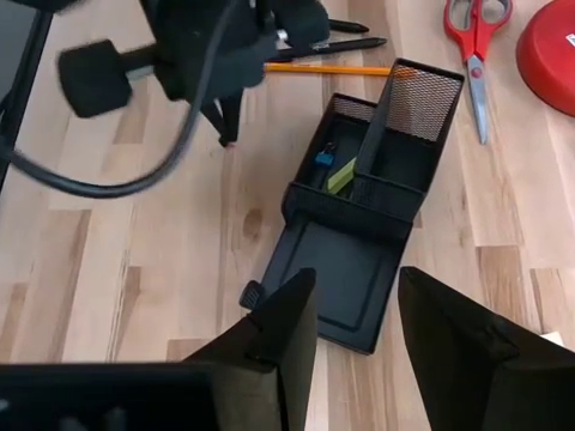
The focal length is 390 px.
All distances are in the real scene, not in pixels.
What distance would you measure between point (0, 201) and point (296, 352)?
0.434 metres

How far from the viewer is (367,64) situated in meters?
0.409

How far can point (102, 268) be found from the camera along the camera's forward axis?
363 millimetres

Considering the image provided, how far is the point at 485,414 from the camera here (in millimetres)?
58

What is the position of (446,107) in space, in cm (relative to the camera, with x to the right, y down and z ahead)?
(13.6, -9.3, 31.9)

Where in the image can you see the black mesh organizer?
[362,205]

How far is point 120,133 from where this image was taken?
413 mm

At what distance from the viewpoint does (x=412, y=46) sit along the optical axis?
41.1cm

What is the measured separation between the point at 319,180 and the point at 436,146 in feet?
0.372

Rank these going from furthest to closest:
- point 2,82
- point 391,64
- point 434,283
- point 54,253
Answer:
point 2,82 → point 391,64 → point 54,253 → point 434,283

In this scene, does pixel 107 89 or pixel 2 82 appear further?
pixel 2 82

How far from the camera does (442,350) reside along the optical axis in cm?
7.4

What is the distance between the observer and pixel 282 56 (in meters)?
0.421

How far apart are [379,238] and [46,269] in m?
0.299

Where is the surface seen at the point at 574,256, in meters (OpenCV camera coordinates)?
(0.250, 0.036, 0.313)

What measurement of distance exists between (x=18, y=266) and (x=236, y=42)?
298 mm

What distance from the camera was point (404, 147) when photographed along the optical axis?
1.208ft

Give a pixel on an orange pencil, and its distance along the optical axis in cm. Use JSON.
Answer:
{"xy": [319, 70], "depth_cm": 40.9}

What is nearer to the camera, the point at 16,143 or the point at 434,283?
the point at 434,283
